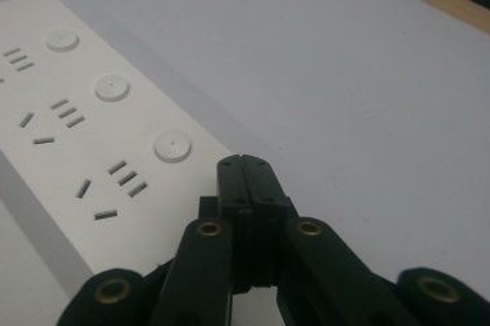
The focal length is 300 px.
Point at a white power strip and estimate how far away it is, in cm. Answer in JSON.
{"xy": [110, 155], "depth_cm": 11.5}
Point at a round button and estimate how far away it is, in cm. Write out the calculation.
Pixel: (173, 146)
Edge pixels: (155, 146), (191, 146)
Apparent size = 191 − 155 = 36 px
Physical size ≈ 1.4 cm
Depth = focal length × physical size ÷ apparent size = 300 × 1.4 ÷ 36 = 11.7 cm
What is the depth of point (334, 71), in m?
0.205
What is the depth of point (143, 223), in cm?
10.2
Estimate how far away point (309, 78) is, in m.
0.199
